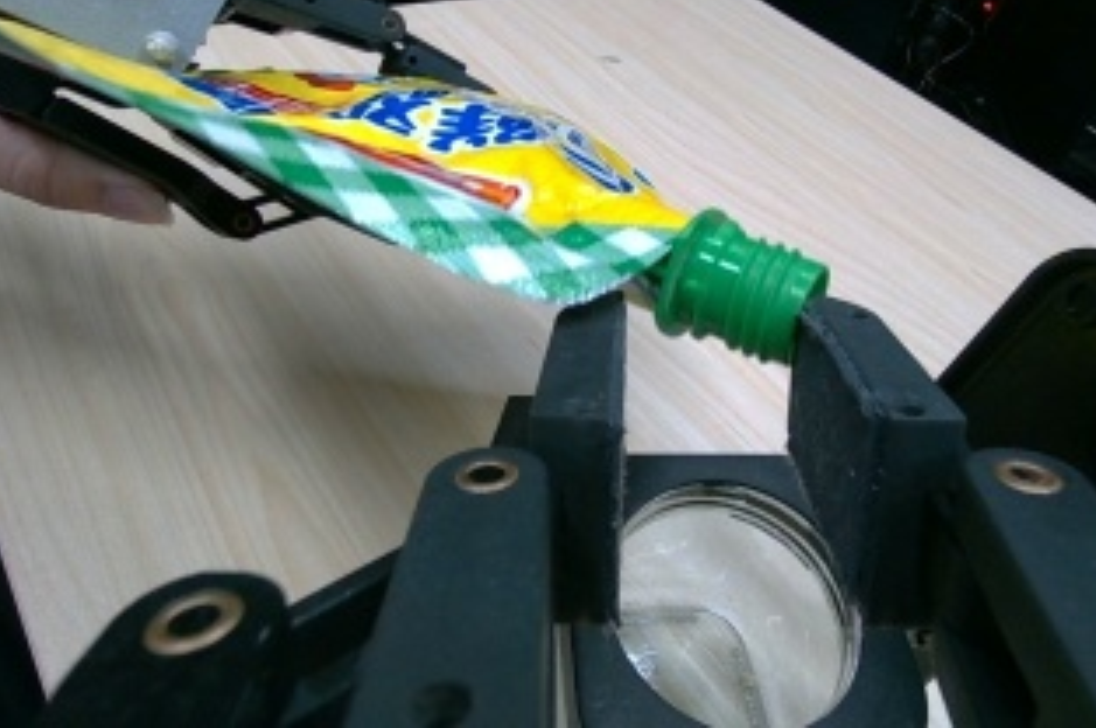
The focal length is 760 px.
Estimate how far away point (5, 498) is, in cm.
22.7
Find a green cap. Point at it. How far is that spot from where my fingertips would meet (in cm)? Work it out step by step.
Where the fingertips would meet: at (703, 352), depth ≈ 11.2 cm
Green cap: at (737, 281), depth ≈ 10.2 cm
Forward = object depth - fingertip depth = 10.2 - 11.2 = -1.0 cm
Right of the fingertips ≈ 0.4 cm
Down from the fingertips ≈ -1.0 cm
Straight-line distance = √(forward² + right² + down²) = √((-1.0)² + 0.4² + (-1.0)²) = 1.5 cm
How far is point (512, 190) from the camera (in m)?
0.13
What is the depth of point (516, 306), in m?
0.33
